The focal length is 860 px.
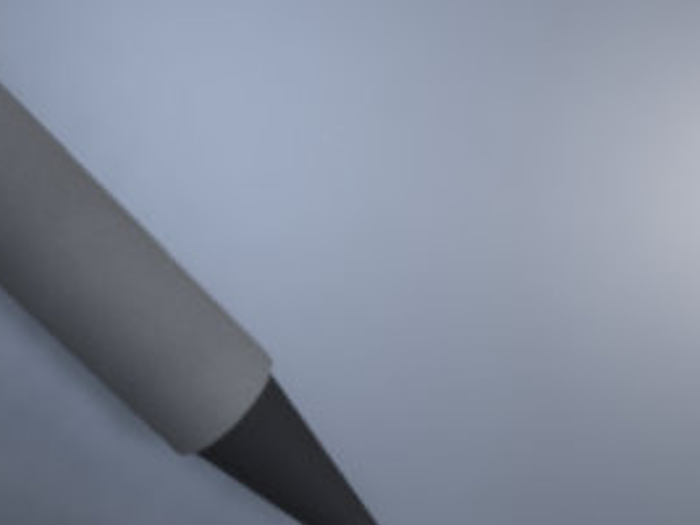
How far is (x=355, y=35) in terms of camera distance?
12.9cm

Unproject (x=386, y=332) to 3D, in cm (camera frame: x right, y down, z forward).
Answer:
(0.5, 1.1, 13.5)

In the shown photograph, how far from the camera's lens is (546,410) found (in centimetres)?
14.6

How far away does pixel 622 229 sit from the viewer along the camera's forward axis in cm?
14.9

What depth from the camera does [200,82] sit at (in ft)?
0.397

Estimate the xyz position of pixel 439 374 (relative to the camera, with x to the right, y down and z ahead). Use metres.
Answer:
(0.014, 0.018, 0.139)

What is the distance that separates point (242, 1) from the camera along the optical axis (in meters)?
0.122

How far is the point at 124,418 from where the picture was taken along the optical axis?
0.121m

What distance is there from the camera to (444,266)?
0.451ft

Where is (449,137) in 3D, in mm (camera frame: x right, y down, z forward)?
(15, -19, 136)

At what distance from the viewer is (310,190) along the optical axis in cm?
12.8

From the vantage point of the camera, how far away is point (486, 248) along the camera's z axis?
0.459ft
